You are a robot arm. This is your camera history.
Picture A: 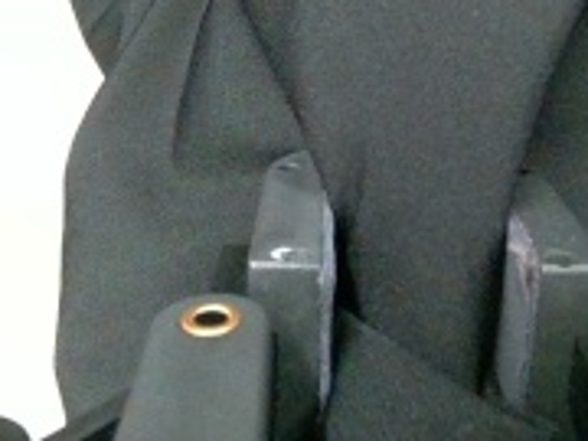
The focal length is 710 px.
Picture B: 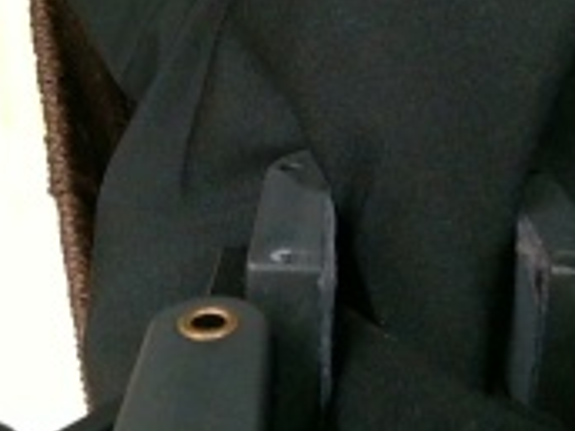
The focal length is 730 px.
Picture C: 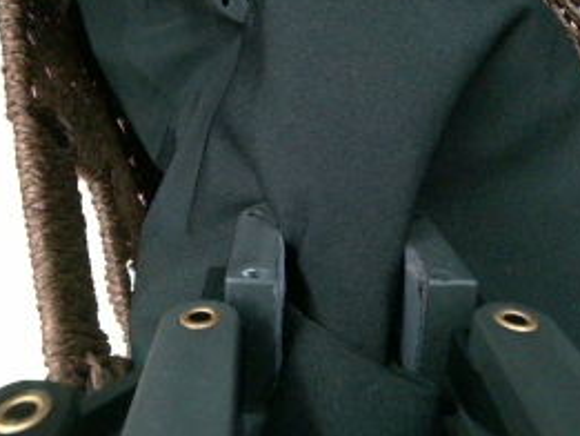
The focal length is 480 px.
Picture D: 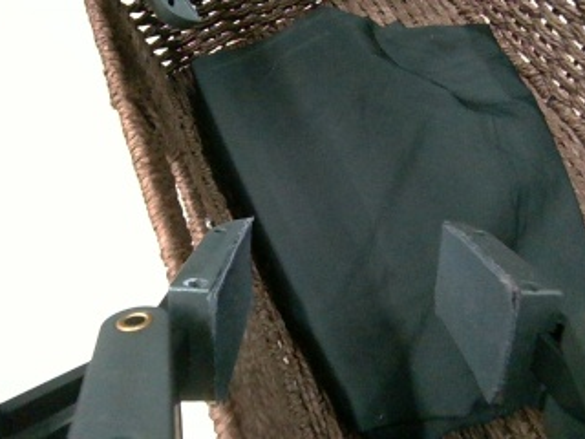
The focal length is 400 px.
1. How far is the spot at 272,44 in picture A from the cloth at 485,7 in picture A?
It comes to 3.3 cm.
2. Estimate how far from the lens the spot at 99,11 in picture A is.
It's about 17.3 cm away.
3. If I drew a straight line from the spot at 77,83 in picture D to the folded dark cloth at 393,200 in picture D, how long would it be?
Roughly 32.2 cm in a straight line.
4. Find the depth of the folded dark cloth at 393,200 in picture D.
It's 20.6 cm away.
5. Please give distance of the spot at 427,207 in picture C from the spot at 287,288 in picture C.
3.7 cm or so.
